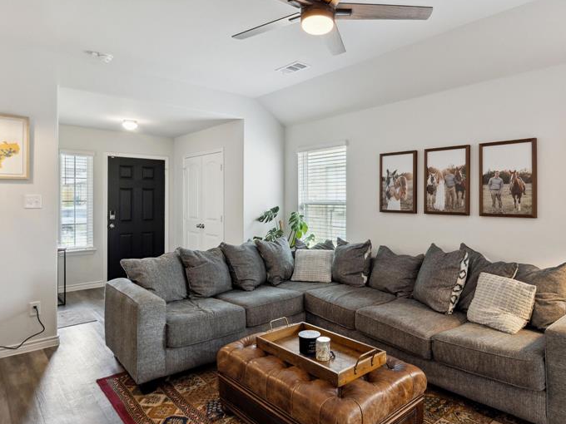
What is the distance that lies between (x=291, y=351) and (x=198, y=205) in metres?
4.18

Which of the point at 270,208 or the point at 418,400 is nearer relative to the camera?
the point at 418,400

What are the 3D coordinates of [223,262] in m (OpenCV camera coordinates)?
(-0.56, 0.48, 3.73)

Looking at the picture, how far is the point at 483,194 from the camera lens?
332cm

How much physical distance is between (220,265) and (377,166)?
6.56ft

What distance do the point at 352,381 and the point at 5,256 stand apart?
10.6ft

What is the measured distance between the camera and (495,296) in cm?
267

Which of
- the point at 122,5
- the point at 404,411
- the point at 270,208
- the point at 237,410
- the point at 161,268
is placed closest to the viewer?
the point at 404,411

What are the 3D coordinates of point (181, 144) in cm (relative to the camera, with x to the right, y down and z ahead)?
(-166, -111, 656)

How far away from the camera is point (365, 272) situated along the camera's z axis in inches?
151

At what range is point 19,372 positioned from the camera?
3169mm

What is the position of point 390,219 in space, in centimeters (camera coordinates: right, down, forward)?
(116, 9, 411)

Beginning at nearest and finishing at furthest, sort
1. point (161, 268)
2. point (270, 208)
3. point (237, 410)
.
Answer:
point (237, 410), point (161, 268), point (270, 208)

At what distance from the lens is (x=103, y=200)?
6.06 metres

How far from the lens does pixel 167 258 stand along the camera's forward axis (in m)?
3.51

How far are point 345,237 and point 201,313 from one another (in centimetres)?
218

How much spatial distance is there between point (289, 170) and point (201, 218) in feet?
5.25

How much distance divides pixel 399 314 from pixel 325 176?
2.38 metres

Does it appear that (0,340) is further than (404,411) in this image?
Yes

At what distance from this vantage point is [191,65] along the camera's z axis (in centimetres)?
402

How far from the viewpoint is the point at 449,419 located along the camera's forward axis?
2356 millimetres

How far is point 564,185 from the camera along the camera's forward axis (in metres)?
2.84

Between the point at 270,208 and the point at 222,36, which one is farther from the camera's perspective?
the point at 270,208
